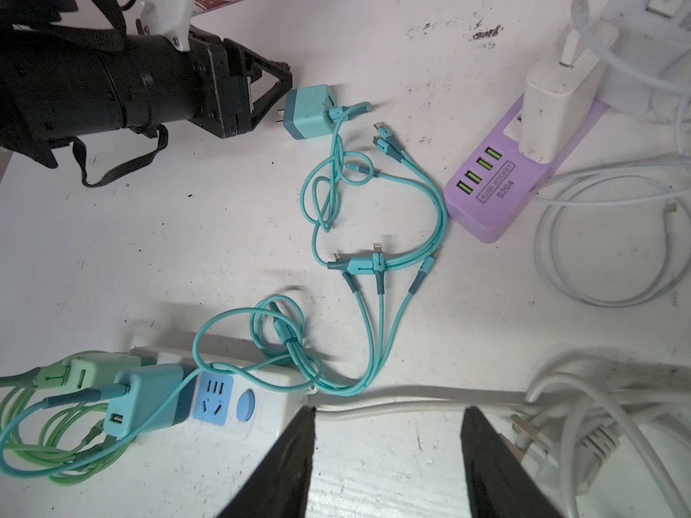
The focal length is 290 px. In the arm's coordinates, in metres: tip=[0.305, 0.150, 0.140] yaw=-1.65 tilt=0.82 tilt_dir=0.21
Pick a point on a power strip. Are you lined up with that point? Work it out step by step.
Power strip: at (268, 372)
Where the gripper would land, going straight down: (438, 382)
Gap right in the image ≈ -0.129 m
Gap up in the image ≈ 0.007 m
Image right, in the arm's axes = (cos(yaw), sin(yaw)) = (cos(-1.65), sin(-1.65)) = (-0.079, -0.997)
Image up, in the arm's axes = (-sin(yaw), cos(yaw)) = (0.997, -0.079)
Move = gap right * image right + gap up * image up = -0.129 * (-0.079, -0.997) + 0.007 * (0.997, -0.079) = (0.017, 0.128) m
Goal = tip + move = (0.305, 0.150) + (0.017, 0.128) = (0.322, 0.278) m
Length of the move = sqrt(0.017^2 + 0.128^2) = 0.129 m
Lined up (within 0.02 m)? 0.129 >= 0.02, so no
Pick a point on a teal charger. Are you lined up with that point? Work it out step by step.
Teal charger: at (151, 400)
Where the gripper would land, going straight down: (438, 382)
Gap right in the image ≈ -0.196 m
Gap up in the image ≈ -0.010 m
Image right, in the arm's axes = (cos(yaw), sin(yaw)) = (cos(-1.65), sin(-1.65)) = (-0.079, -0.997)
Image up, in the arm's axes = (-sin(yaw), cos(yaw)) = (0.997, -0.079)
Move = gap right * image right + gap up * image up = -0.196 * (-0.079, -0.997) + (-0.010) * (0.997, -0.079) = (0.006, 0.196) m
Goal = tip + move = (0.305, 0.150) + (0.006, 0.196) = (0.311, 0.346) m
Length of the move = sqrt(0.006^2 + 0.196^2) = 0.196 m
Lined up (within 0.02 m)? 0.196 >= 0.02, so no
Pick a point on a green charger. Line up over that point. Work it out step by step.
Green charger: at (82, 372)
Where the gripper would land, going straight down: (438, 382)
Gap right in the image ≈ -0.260 m
Gap up in the image ≈ 0.007 m
Image right, in the arm's axes = (cos(yaw), sin(yaw)) = (cos(-1.65), sin(-1.65)) = (-0.079, -0.997)
Image up, in the arm's axes = (-sin(yaw), cos(yaw)) = (0.997, -0.079)
Move = gap right * image right + gap up * image up = -0.260 * (-0.079, -0.997) + 0.007 * (0.997, -0.079) = (0.028, 0.259) m
Goal = tip + move = (0.305, 0.150) + (0.028, 0.259) = (0.333, 0.409) m
Length of the move = sqrt(0.028^2 + 0.259^2) = 0.261 m
Lined up already (within 0.02 m)? 0.261 >= 0.02, so no
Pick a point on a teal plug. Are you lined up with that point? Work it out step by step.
Teal plug: at (309, 113)
Where the gripper would land, going straight down: (438, 382)
Gap right in the image ≈ -0.106 m
Gap up in the image ≈ 0.226 m
Image right, in the arm's axes = (cos(yaw), sin(yaw)) = (cos(-1.65), sin(-1.65)) = (-0.079, -0.997)
Image up, in the arm's axes = (-sin(yaw), cos(yaw)) = (0.997, -0.079)
Move = gap right * image right + gap up * image up = -0.106 * (-0.079, -0.997) + 0.226 * (0.997, -0.079) = (0.234, 0.088) m
Goal = tip + move = (0.305, 0.150) + (0.234, 0.088) = (0.539, 0.238) m
Length of the move = sqrt(0.234^2 + 0.088^2) = 0.250 m
Lined up (within 0.02 m)? 0.250 >= 0.02, so no
